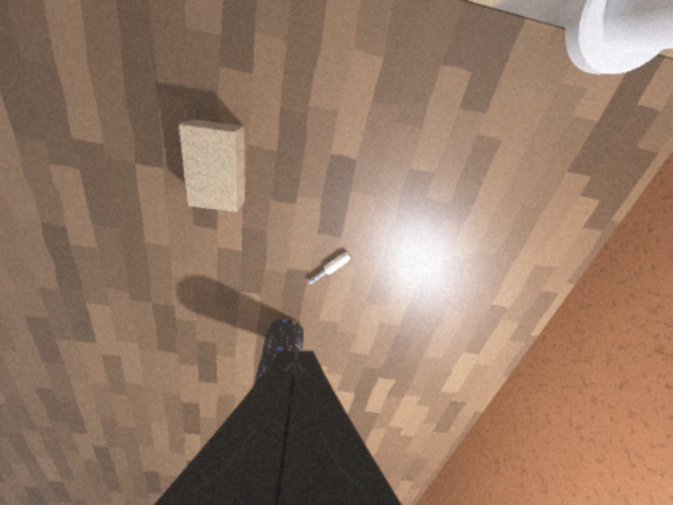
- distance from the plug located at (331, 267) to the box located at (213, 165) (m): 0.174
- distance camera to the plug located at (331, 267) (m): 0.376
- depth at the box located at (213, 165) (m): 0.288
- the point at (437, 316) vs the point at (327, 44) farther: point at (437, 316)
